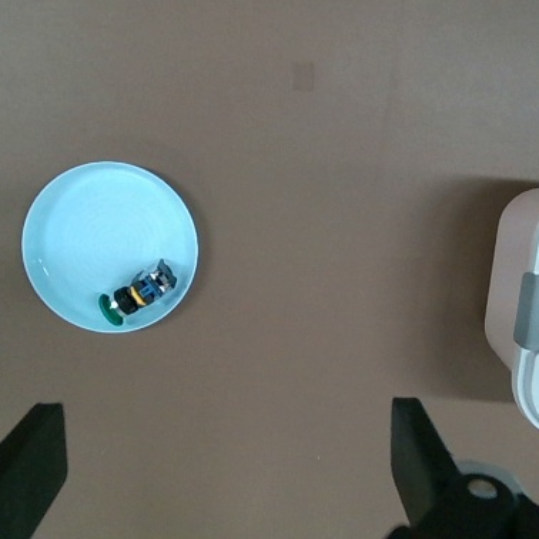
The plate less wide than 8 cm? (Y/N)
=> N
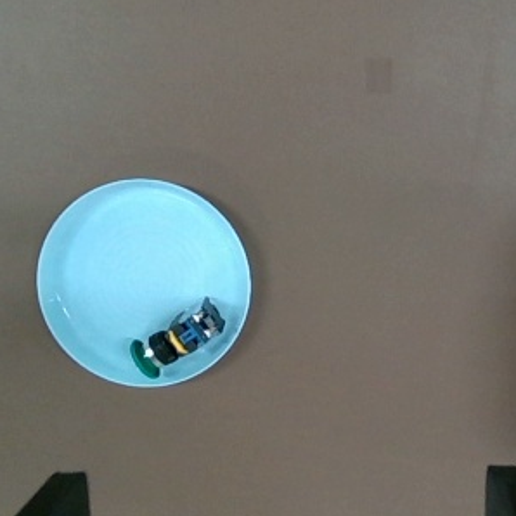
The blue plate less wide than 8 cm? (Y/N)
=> N
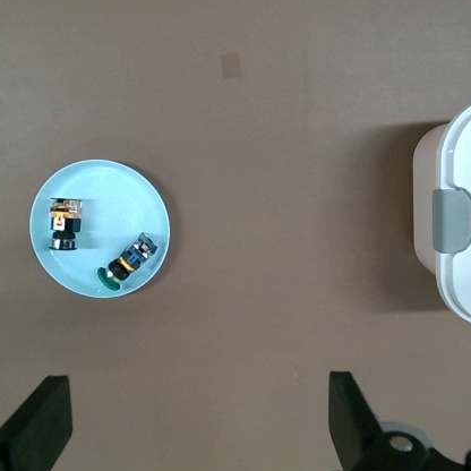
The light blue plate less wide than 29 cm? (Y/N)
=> Y
